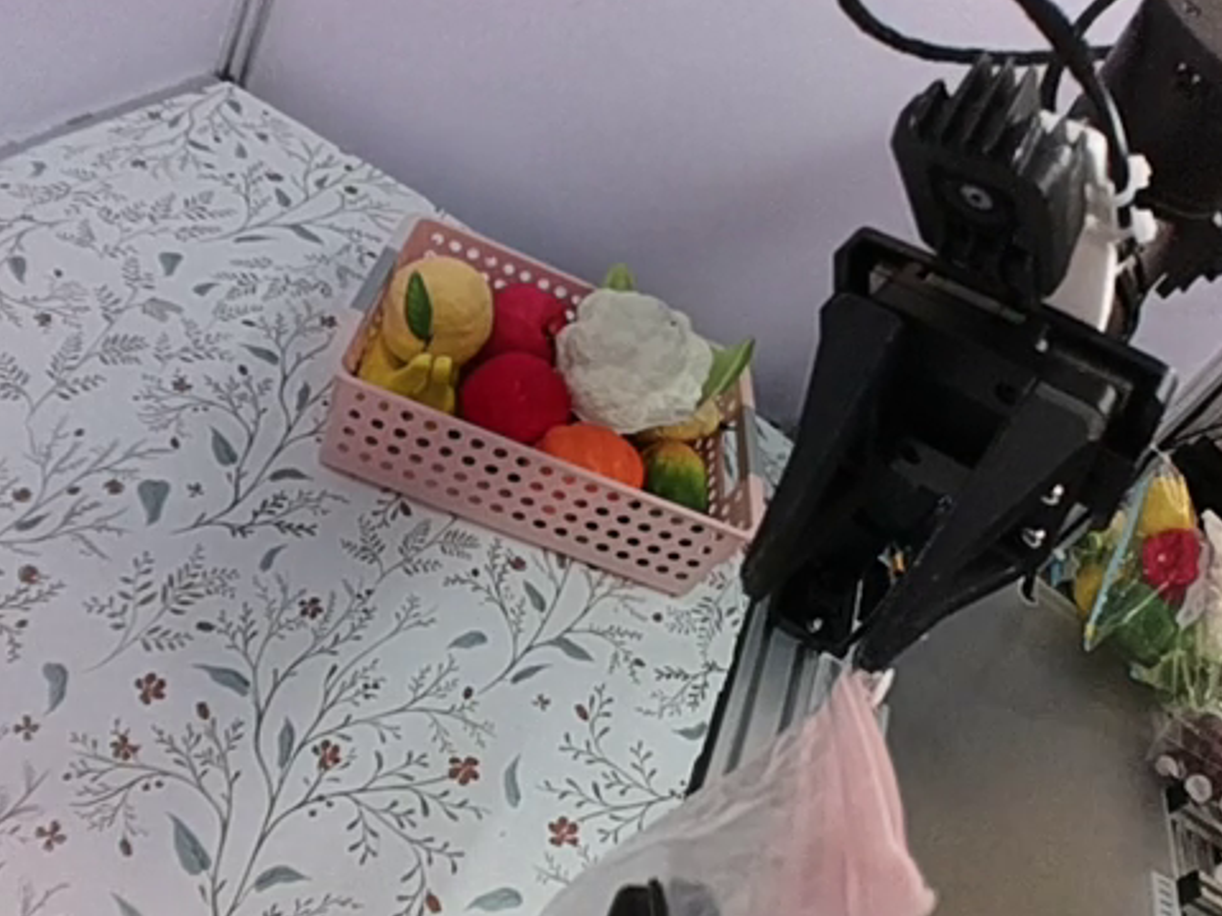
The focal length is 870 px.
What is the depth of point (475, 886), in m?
0.393
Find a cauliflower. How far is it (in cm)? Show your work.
Location: (631, 358)
Edges: (556, 338), (704, 387)
Size in the image = √((704 - 556)² + (387 - 338)²) = 156 px
Actual size ≈ 10.7 cm
Distance = focal length · actual size / size in the image = 870 · 10.7 / 156 = 59.7 cm
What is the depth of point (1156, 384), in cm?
19.6
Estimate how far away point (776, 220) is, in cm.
79.0
